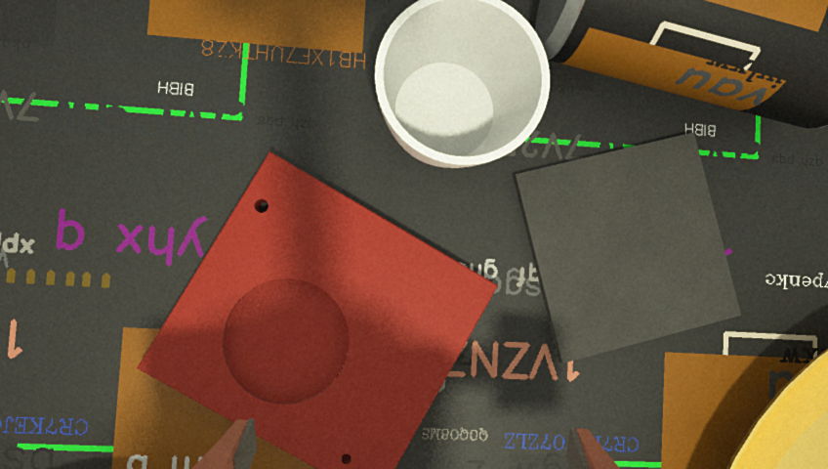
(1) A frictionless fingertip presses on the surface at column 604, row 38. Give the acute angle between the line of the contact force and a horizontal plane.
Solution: 29 deg
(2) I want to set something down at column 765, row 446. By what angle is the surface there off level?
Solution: 28 deg
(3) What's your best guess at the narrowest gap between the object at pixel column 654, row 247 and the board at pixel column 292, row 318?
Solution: 2.0 centimeters
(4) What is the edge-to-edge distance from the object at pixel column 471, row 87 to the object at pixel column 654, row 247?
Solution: 1.6 centimeters
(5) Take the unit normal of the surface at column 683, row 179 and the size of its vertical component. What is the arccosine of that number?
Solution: 0 deg
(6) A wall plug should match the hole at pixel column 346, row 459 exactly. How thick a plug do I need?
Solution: 0.4 centimeters
